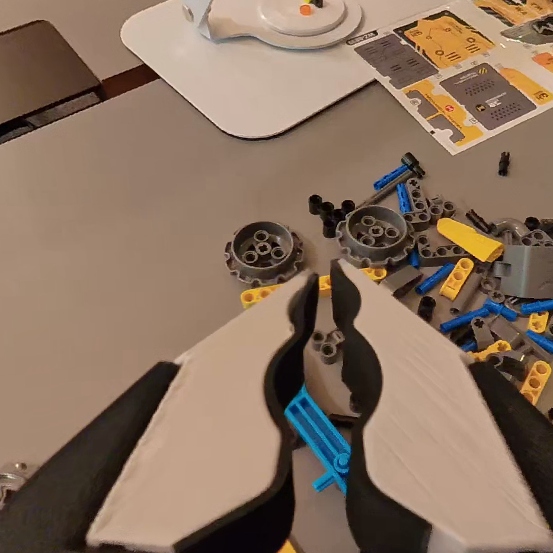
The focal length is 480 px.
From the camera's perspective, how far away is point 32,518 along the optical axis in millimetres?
68

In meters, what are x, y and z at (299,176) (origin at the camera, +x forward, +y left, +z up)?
(0.283, -0.015, 0.056)

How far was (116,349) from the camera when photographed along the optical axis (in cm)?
22.8

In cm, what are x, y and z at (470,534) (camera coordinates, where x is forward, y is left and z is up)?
(5.9, -2.6, -3.5)

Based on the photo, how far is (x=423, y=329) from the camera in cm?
10.2

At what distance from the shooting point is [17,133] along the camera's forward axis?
33.1 cm

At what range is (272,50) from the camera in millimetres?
348

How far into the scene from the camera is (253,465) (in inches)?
2.86

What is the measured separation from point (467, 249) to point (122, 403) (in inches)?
7.57

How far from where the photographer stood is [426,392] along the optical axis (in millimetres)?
85

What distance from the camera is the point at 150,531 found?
0.210 feet

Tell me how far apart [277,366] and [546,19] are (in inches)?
15.22

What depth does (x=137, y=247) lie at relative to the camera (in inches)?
10.30

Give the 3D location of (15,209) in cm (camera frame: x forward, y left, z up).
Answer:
(28.2, 14.1, 3.4)
